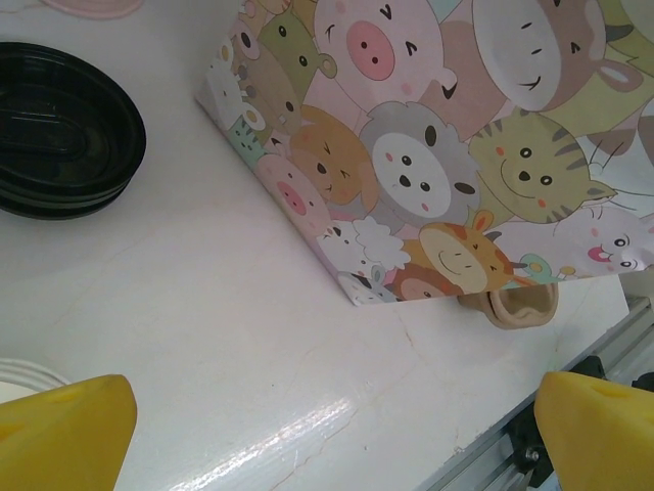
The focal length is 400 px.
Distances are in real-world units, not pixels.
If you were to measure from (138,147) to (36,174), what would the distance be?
0.171 feet

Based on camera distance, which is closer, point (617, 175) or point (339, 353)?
point (617, 175)

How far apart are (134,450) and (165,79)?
0.247m

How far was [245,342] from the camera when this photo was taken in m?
0.284

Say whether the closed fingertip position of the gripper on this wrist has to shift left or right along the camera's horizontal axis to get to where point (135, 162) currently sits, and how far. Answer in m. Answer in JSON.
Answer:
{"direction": "left", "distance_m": 0.111}

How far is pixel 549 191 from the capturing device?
0.173 metres

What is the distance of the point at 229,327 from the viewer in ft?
0.919

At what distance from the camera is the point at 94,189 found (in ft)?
0.682

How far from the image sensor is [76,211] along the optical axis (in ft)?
0.712

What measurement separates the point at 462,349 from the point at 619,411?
13.58 inches

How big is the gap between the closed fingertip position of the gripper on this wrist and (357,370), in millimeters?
246

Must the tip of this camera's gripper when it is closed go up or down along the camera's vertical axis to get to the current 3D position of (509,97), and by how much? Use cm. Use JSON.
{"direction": "up", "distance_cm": 9.4}

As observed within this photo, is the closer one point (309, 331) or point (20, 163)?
point (20, 163)

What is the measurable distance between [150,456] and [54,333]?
0.092 m

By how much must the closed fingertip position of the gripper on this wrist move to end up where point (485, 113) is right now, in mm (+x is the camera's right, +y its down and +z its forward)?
(65, -91, 76)

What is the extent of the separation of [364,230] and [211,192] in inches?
4.53

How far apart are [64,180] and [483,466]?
1.378 ft

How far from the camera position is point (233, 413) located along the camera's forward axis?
0.888 ft

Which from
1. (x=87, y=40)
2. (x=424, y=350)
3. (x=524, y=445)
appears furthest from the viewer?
(x=524, y=445)

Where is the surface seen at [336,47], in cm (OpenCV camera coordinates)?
(0.4, -9.5, 19.2)

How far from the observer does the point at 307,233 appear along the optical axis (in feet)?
1.030

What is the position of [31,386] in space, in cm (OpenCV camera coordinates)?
(-15.3, 7.3, 20.5)

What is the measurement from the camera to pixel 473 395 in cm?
39.4

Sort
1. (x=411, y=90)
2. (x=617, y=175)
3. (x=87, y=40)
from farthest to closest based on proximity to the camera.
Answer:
(x=87, y=40) > (x=411, y=90) > (x=617, y=175)

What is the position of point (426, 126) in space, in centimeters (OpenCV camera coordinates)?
(4.7, -5.6, 18.9)

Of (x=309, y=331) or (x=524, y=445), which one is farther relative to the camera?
(x=524, y=445)

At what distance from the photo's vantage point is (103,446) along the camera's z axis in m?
0.083
